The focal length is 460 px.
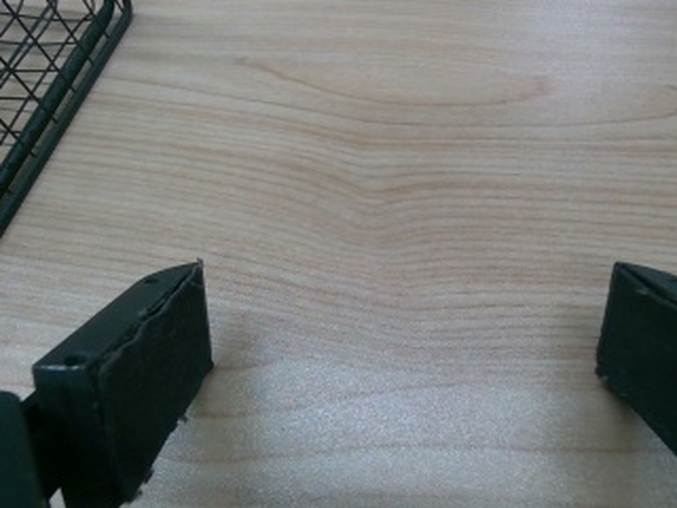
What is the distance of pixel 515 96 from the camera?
13.4cm

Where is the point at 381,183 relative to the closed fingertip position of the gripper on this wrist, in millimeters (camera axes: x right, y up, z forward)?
(-4, 25, 10)

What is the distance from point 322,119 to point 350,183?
0.025 metres

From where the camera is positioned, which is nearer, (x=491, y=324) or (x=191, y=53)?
(x=491, y=324)

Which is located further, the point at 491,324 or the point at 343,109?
the point at 343,109

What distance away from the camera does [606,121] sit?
0.416 feet

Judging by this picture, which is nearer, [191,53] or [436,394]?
[436,394]

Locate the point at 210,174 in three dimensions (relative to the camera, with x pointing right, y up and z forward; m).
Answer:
(-0.035, 0.022, 0.128)

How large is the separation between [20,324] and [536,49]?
164 mm

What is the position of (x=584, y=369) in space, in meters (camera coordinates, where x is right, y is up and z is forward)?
(0.052, -0.025, 0.094)

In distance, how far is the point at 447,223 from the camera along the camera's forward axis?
114 mm

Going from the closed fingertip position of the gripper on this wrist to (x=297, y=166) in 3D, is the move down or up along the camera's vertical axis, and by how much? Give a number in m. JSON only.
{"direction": "up", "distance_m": 0.031}

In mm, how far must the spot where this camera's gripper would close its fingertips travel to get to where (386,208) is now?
19

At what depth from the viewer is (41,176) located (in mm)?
133

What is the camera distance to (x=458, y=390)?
0.095 meters

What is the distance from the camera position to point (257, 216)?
0.120 meters

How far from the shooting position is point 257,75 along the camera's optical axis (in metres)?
0.147

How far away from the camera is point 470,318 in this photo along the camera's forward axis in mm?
102

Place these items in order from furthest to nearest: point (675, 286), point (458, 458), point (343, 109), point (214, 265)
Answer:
point (343, 109), point (214, 265), point (458, 458), point (675, 286)

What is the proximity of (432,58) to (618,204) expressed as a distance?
0.072m

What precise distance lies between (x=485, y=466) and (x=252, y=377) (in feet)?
0.167

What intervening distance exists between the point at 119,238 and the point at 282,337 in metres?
0.052

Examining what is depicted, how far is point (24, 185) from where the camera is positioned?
0.129 meters

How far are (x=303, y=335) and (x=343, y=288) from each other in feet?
0.047

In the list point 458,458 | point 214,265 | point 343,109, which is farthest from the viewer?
point 343,109

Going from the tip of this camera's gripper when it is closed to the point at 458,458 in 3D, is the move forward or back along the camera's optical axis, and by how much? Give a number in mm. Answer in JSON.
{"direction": "back", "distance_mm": 23}

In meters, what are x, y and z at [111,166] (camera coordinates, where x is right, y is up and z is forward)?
(-0.064, 0.025, 0.133)
